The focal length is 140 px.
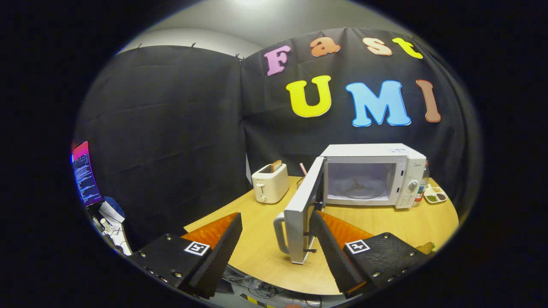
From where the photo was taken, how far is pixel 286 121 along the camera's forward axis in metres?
0.95

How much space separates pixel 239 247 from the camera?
14.18 inches

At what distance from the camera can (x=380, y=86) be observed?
53.1cm

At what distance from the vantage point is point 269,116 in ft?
3.34

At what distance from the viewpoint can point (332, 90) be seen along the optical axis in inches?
28.39

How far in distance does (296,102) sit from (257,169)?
2.285 feet

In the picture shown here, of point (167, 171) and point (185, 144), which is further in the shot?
point (185, 144)

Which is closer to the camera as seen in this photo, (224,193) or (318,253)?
(318,253)

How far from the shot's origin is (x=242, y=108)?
1123mm

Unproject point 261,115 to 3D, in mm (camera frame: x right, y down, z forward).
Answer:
(-131, -400, 1050)

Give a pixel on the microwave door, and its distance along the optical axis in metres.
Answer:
[300,209], 0.197 metres

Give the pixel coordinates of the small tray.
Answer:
(435, 196)

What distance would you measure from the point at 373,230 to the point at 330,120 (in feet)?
2.35

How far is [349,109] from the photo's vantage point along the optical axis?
2.298ft

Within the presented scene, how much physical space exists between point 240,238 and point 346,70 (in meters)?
1.13

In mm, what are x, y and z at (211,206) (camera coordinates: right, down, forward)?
(-492, 400, 907)

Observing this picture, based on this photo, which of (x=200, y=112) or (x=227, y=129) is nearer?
(x=200, y=112)

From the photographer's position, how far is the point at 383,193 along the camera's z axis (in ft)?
1.44

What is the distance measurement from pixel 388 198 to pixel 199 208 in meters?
1.09
